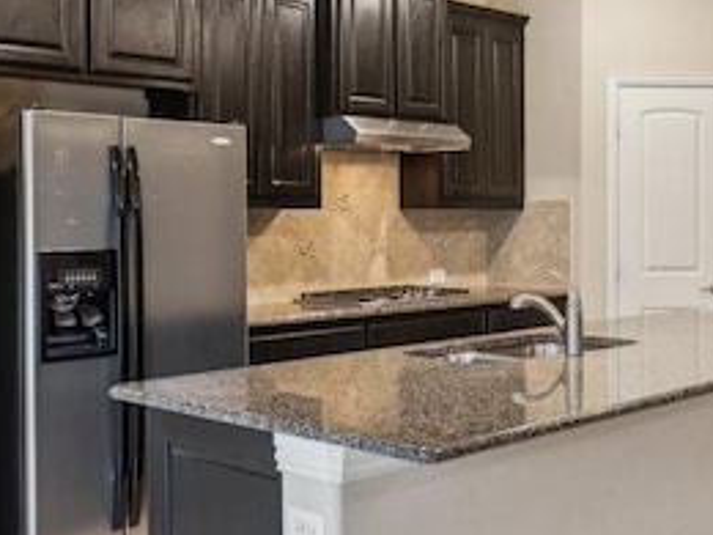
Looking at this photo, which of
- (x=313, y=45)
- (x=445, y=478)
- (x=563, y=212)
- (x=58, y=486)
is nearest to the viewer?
(x=445, y=478)

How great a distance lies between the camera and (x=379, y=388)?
8.59 ft

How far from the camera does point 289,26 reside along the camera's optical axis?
4842mm

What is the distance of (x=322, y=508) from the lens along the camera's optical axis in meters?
2.22

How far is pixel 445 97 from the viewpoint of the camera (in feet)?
17.9

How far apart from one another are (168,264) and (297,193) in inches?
43.9

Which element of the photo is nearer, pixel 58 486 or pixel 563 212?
pixel 58 486

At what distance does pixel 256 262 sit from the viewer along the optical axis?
204 inches

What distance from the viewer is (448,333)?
5.07 metres

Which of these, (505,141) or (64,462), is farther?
(505,141)

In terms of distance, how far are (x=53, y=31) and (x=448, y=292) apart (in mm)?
2500

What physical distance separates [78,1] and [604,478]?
8.04 ft

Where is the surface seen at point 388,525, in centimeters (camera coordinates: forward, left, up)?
(230, -7, -53)

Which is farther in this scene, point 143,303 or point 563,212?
point 563,212

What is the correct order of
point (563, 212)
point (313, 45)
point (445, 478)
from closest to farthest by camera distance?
1. point (445, 478)
2. point (313, 45)
3. point (563, 212)

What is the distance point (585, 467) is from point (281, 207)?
8.04 feet

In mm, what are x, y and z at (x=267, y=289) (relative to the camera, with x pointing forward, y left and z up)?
(5220, 399, -97)

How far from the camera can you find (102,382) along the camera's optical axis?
12.4 ft

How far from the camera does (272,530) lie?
2419 millimetres

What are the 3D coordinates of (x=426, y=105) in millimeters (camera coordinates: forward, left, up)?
(5311, -343, 787)

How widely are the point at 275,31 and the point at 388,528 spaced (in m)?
2.97

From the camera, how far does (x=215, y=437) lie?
101 inches

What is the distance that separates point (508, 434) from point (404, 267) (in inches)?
147
